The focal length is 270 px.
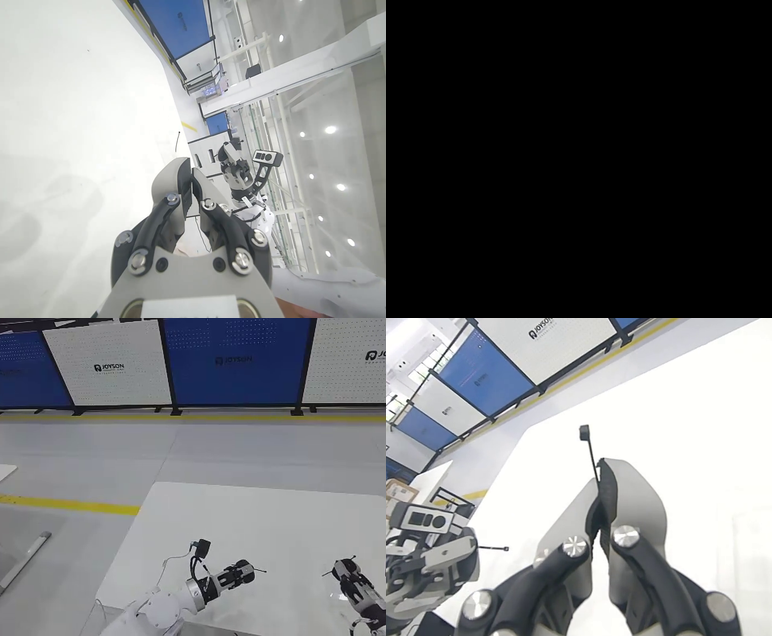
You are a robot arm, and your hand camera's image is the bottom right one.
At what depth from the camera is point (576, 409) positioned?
686 millimetres

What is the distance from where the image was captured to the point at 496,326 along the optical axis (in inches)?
109.64

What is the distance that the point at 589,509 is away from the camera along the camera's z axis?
10.2 centimetres

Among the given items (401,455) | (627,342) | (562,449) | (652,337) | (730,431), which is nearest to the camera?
(730,431)

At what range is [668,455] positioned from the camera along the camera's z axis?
360mm

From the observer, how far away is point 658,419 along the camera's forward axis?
0.42m

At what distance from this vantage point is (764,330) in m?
0.36

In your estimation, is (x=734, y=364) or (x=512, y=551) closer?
(x=734, y=364)

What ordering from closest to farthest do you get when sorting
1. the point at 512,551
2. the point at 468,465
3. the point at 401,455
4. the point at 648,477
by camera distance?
the point at 648,477, the point at 512,551, the point at 468,465, the point at 401,455

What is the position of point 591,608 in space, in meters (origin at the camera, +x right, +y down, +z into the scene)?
(0.020, 0.159, 0.297)

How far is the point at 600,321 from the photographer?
2.42 metres

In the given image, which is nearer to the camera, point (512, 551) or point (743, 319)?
point (512, 551)

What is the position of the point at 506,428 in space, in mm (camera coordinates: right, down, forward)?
(-904, -648, 3419)

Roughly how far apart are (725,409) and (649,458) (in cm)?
12.7

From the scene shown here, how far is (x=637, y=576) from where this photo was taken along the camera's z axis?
75 mm

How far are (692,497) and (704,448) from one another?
0.252 ft

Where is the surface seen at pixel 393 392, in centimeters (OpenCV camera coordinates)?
(-358.7, -166.9, 534.6)

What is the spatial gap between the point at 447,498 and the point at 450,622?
2.17 meters

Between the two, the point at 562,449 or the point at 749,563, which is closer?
the point at 749,563

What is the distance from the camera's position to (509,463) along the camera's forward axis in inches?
31.27

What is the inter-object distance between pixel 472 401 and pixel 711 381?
13.412ft

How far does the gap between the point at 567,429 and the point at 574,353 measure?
247.3cm

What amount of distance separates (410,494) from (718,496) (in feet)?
6.82
